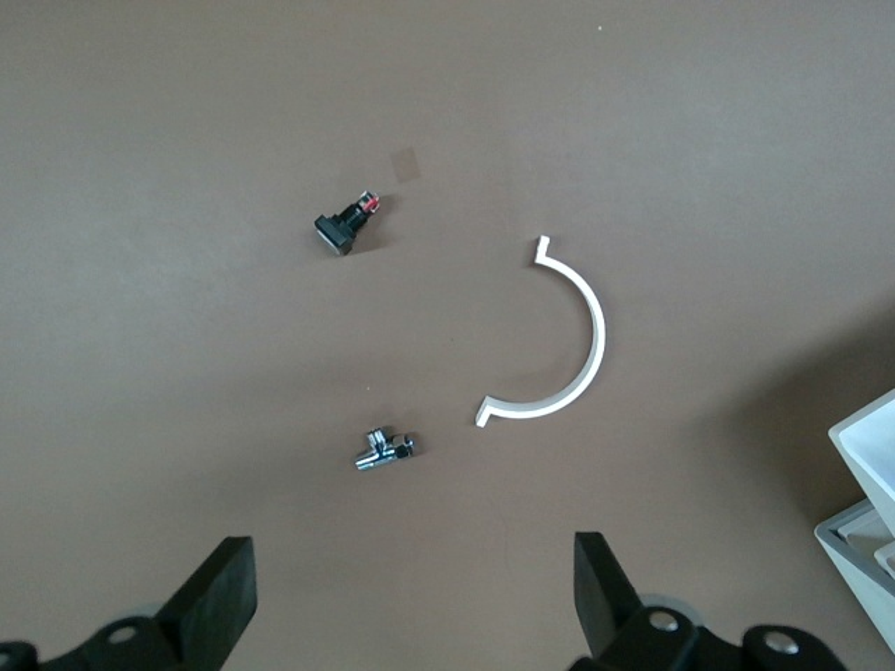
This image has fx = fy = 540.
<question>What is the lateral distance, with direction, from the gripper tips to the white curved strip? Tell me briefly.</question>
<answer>2.0 inches right or so.</answer>
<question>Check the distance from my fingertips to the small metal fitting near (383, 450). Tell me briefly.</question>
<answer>About 15.2 inches.</answer>
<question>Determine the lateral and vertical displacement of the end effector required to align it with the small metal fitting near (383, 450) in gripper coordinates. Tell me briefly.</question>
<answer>Move 2.3 inches left and 3.2 inches down.</answer>
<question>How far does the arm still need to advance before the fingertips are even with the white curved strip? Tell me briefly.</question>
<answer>The white curved strip is 14.4 inches ahead.</answer>
